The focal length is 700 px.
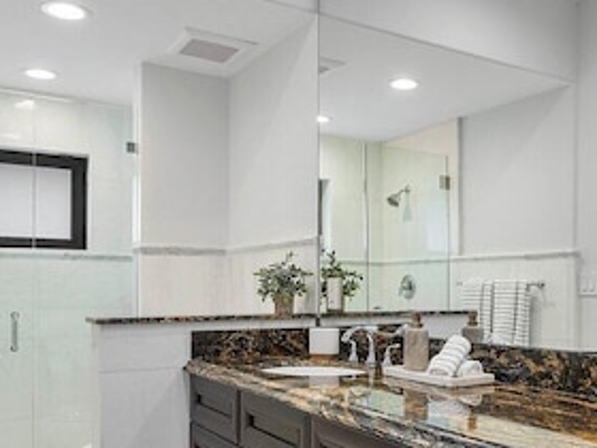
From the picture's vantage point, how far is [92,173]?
3.73 m

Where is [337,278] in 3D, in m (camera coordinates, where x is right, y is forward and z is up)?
(0.15, 2.64, -0.21)

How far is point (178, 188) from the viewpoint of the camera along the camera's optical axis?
3.35 meters

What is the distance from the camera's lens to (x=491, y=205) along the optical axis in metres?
1.93

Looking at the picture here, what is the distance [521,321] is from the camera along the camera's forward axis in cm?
176

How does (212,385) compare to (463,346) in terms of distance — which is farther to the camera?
(212,385)

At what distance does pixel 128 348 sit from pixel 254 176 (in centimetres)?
107

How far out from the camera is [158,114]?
131 inches

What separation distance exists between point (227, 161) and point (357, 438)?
7.09ft

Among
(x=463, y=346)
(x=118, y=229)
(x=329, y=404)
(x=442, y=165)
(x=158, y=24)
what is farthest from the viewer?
(x=118, y=229)

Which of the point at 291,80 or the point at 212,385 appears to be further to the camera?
the point at 291,80

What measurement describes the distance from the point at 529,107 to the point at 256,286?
157 cm

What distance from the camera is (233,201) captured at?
3.34 meters

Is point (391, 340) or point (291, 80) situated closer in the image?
point (391, 340)

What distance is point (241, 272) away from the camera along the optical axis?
10.6 feet

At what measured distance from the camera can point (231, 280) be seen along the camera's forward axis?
3.32m

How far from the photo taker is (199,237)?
3360mm

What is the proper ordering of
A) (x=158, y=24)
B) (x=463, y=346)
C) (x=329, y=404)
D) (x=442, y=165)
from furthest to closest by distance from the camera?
(x=158, y=24)
(x=442, y=165)
(x=463, y=346)
(x=329, y=404)

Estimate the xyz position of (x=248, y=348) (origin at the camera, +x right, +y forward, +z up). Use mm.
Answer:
(-178, 2553, -461)

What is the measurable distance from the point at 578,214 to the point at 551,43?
1.45 feet

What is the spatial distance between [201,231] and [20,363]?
111 centimetres

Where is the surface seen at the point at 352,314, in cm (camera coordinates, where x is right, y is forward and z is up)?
(21, 262, -35)

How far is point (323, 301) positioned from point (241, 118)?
1.06 metres
